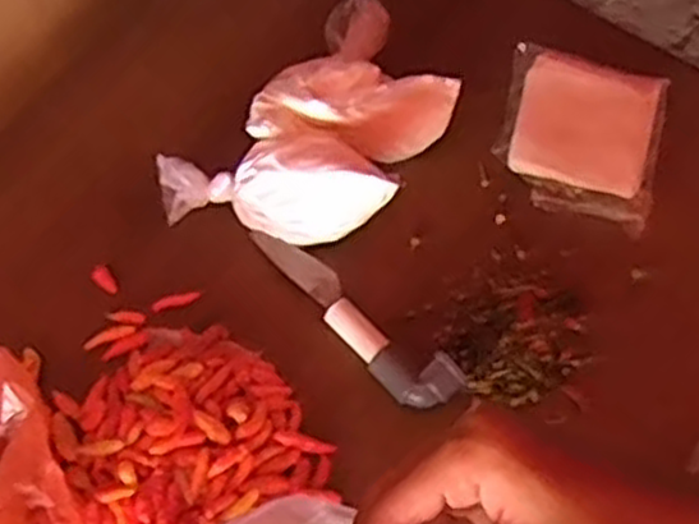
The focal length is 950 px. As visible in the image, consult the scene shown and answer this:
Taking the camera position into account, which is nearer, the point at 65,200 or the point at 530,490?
the point at 530,490

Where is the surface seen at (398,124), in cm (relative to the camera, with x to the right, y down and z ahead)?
(3.9, -10.9, 75.1)

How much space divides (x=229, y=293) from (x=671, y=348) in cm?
34.5

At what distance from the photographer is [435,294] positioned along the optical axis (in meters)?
0.747

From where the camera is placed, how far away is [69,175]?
2.642 feet

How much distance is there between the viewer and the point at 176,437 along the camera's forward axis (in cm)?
66.8

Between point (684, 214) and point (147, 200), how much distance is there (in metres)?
0.433

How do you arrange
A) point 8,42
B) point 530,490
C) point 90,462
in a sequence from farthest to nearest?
1. point 8,42
2. point 90,462
3. point 530,490

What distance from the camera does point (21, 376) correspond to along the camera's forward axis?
658 millimetres

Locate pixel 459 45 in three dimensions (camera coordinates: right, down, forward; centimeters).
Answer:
(9.9, -19.4, 84.6)

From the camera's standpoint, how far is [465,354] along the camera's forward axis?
27.90 inches

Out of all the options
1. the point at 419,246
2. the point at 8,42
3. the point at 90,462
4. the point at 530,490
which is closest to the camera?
the point at 530,490

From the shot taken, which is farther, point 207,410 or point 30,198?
point 30,198

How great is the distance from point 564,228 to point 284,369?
0.817 feet

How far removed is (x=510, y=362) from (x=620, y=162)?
194mm

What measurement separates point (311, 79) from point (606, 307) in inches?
11.52

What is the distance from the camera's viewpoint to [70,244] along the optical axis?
0.762m

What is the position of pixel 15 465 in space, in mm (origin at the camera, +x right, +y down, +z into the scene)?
(-208, 127, 592)

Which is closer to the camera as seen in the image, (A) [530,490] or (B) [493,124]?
(A) [530,490]

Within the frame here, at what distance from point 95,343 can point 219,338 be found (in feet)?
0.310

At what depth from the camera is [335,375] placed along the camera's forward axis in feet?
2.322

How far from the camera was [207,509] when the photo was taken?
2.153 feet

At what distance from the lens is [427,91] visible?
0.754m
